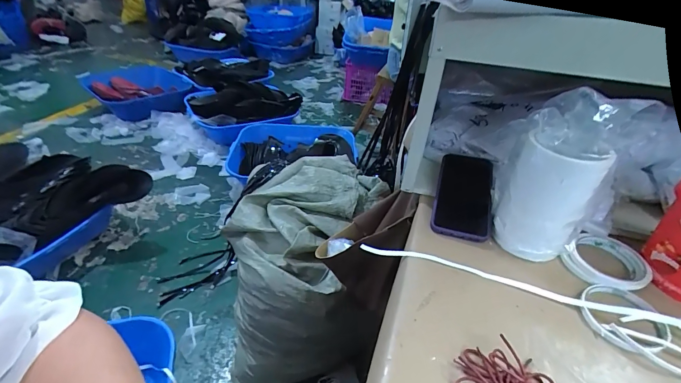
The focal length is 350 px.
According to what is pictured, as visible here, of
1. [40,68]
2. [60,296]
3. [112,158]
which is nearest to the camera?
[60,296]

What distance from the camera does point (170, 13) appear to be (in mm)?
1689

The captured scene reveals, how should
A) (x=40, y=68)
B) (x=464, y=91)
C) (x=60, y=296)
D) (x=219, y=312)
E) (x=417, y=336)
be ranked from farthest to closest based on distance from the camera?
(x=40, y=68) > (x=219, y=312) > (x=464, y=91) > (x=417, y=336) > (x=60, y=296)

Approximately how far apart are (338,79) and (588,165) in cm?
188.3

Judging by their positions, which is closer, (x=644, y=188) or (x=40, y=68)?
(x=644, y=188)

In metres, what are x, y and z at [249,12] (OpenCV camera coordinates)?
(-0.339, -0.671, 1.304)

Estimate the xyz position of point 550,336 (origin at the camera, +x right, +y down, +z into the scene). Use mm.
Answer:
(215, 148, 356)

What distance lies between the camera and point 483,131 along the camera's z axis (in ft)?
1.851

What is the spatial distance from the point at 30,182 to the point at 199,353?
73.8 cm

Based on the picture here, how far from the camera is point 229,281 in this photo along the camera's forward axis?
118.0 cm

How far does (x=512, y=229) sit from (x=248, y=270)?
0.584m

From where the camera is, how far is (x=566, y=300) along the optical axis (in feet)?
1.280

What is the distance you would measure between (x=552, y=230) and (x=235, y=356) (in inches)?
35.91

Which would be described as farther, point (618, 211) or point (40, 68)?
point (40, 68)

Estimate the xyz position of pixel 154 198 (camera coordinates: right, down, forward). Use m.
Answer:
(-0.739, 0.028, 1.386)

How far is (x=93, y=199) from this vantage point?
115.1 cm

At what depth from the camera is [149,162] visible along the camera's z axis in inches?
59.22

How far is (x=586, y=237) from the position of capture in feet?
1.504

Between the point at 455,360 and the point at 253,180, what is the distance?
2.898ft

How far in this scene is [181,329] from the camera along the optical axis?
3.462ft

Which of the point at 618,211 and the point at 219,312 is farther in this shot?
the point at 219,312

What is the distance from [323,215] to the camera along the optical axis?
88.4cm

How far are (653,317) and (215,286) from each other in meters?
1.111
